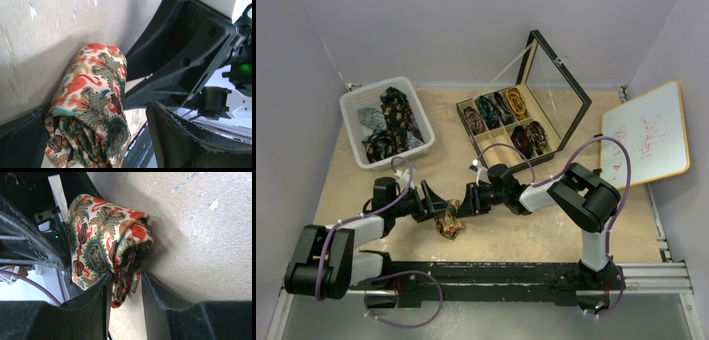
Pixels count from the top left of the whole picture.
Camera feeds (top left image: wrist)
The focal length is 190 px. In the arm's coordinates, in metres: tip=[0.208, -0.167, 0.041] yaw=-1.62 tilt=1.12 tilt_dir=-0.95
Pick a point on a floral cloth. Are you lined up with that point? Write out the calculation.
Floral cloth: pixel (93, 98)
Where the gripper would land if it went straight down: (69, 97)
Gap right in the image ≈ -0.018 m, after correcting for the viewing angle (in raw pixels, the point is right of the landing spot)
Gap up in the image ≈ 0.013 m
Image right, in the arm's axes = (cos(yaw), sin(yaw)) = (cos(-1.62), sin(-1.62)) = (-0.049, -0.999)
Image up, in the arm's axes = (-sin(yaw), cos(yaw)) = (0.999, -0.049)
Move = gap right × image right + gap up × image up = -0.018 × (-0.049, -0.999) + 0.013 × (0.999, -0.049) = (0.014, 0.017) m
Target = tip + move = (0.208, -0.167) + (0.014, 0.017) = (0.222, -0.150) m
Distance to move = √(0.014² + 0.017²) = 0.022 m
Lined up (within 0.02 m)? 0.022 ≥ 0.02, so no
